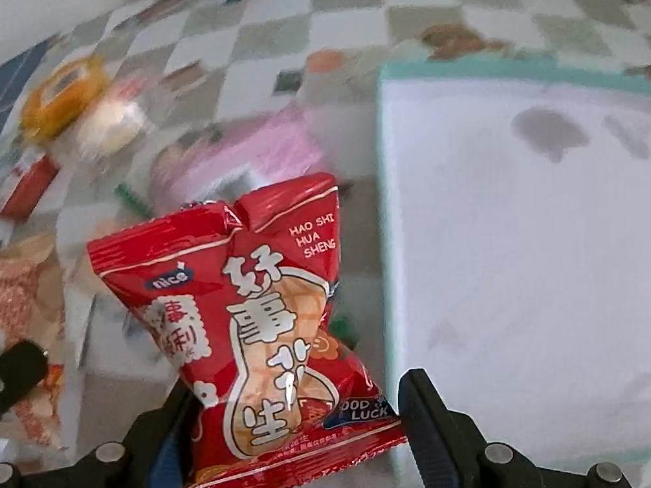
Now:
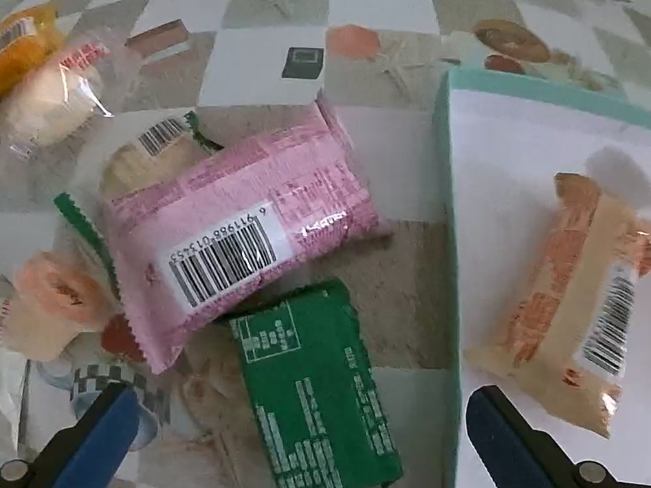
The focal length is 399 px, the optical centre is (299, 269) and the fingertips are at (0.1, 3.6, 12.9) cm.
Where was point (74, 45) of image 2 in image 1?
[121, 83]
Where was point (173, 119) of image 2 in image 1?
[197, 129]
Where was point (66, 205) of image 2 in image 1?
[123, 192]
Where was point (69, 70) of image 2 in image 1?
[120, 101]
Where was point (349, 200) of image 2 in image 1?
[304, 164]
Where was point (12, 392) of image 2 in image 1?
[78, 327]
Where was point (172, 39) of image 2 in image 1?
[194, 75]
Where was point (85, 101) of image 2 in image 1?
[134, 122]
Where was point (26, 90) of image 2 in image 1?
[88, 117]
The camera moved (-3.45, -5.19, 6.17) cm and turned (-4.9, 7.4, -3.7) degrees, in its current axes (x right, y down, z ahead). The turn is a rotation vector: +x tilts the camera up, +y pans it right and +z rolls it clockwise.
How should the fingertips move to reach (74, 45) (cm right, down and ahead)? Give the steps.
Same point in image 1: (121, 83)
Lens distortion: too large to triangulate
Depth by eye ≈ 15.8 cm
Right of the camera ≈ -11.7 cm
Down from the camera ≈ -11.6 cm
From the fingertips = (right, down, depth) - fingertips = (-11.7, -11.6, 15.8) - (0.1, 3.6, 12.9) = (-11.8, -15.2, 2.9) cm
Between the fingers? no
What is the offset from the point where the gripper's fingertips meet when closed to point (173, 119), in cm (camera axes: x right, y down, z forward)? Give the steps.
Same point in image 1: (197, 129)
Lens distortion: too large to triangulate
Depth by eye ≈ 17.0 cm
Right of the camera ≈ -5.9 cm
Down from the camera ≈ -7.0 cm
From the fingertips = (right, down, depth) - fingertips = (-5.9, -7.0, 17.0) - (0.1, 3.6, 12.9) = (-6.0, -10.6, 4.1) cm
Between the fingers? no
